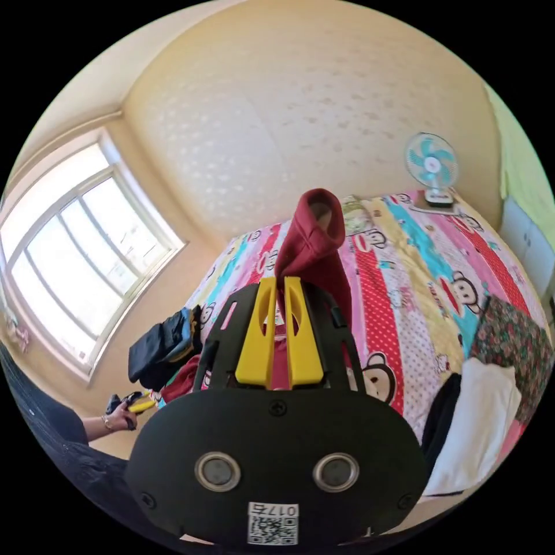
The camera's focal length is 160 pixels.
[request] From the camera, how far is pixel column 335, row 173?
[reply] ~1086 millimetres
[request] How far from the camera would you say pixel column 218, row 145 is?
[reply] ~1083 millimetres
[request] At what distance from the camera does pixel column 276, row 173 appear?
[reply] ~1205 millimetres
